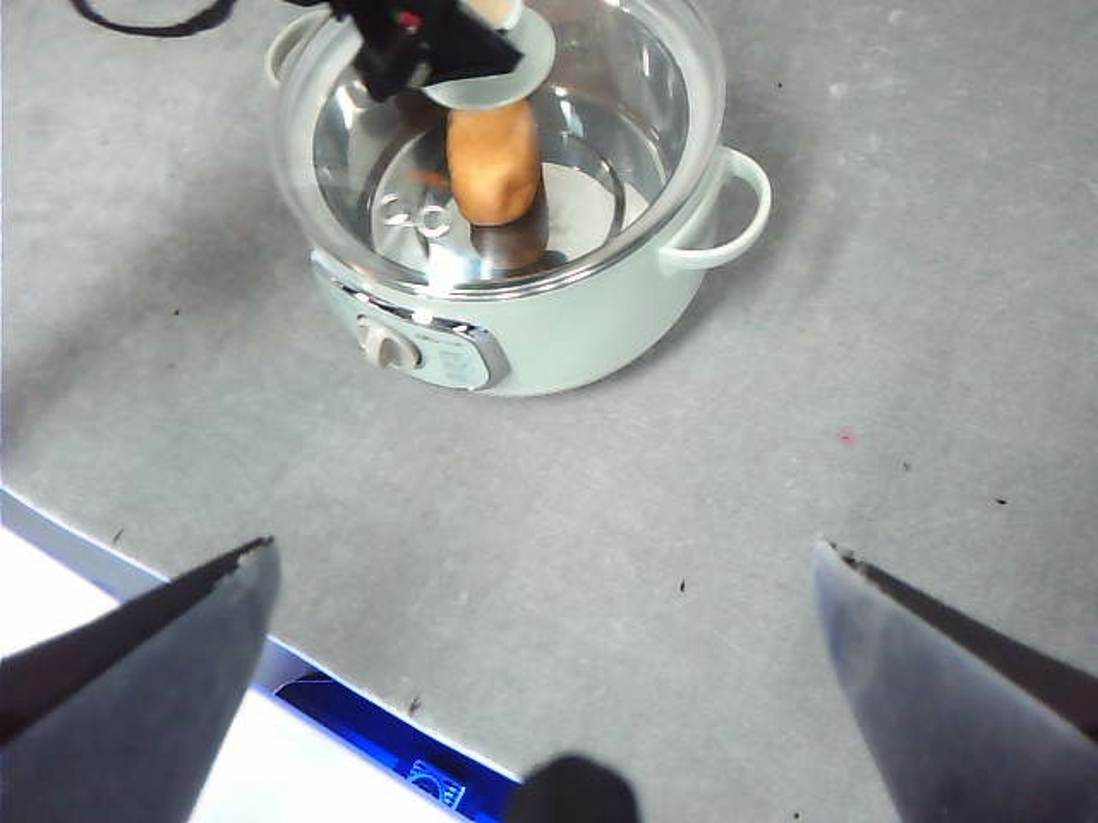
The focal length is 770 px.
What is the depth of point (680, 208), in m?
0.381
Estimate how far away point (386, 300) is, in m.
0.390
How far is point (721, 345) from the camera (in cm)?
49.6
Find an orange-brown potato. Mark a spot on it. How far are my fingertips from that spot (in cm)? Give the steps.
Where the fingertips would meet: pixel (561, 558), depth ≈ 13.4 cm
Orange-brown potato: pixel (493, 158), depth ≈ 42.2 cm
Forward = object depth - fingertip depth = 42.2 - 13.4 = 28.8 cm
Right of the fingertips ≈ -3.8 cm
Down from the fingertips ≈ -16.3 cm
Total distance = √(forward² + right² + down²) = √(28.8² + (-3.8)² + (-16.3)²) = 33.3 cm
